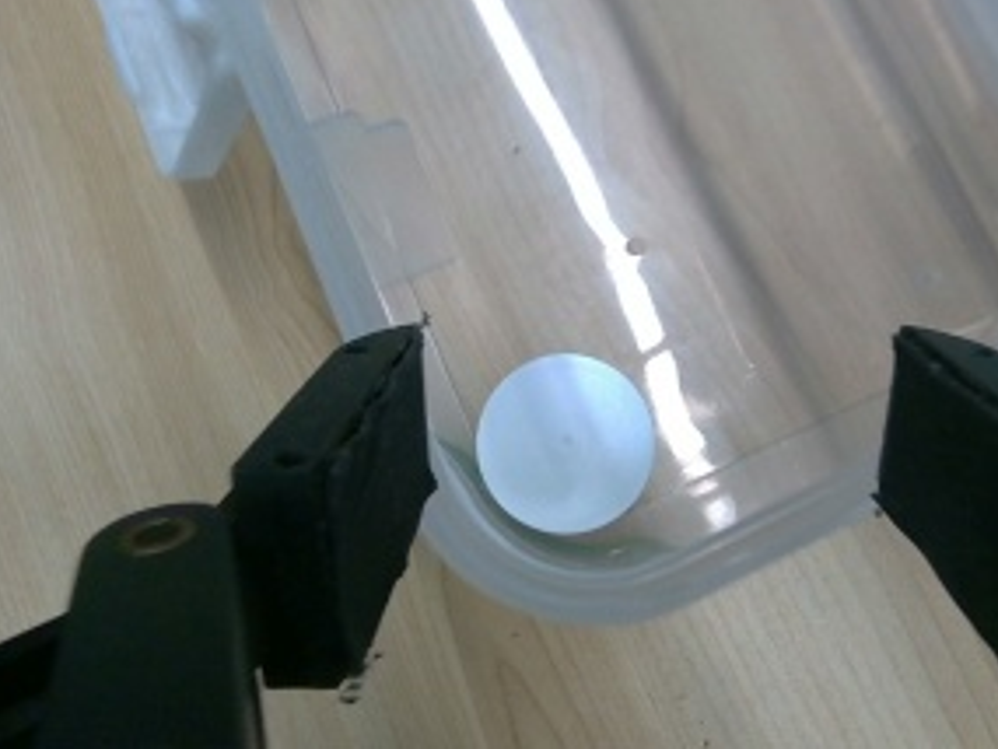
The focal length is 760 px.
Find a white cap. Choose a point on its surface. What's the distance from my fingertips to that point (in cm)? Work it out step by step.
Where the fingertips would meet: pixel (650, 372), depth ≈ 11.2 cm
White cap: pixel (569, 442), depth ≈ 21.7 cm
Forward = object depth − fingertip depth = 21.7 − 11.2 = 10.5 cm
Right of the fingertips ≈ -1.5 cm
Down from the fingertips ≈ 2.6 cm
Straight-line distance = √(forward² + right² + down²) = √(10.5² + (-1.5)² + 2.6²) = 10.9 cm
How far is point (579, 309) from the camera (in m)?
0.23
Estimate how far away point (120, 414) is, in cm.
22.0
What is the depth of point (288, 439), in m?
0.07
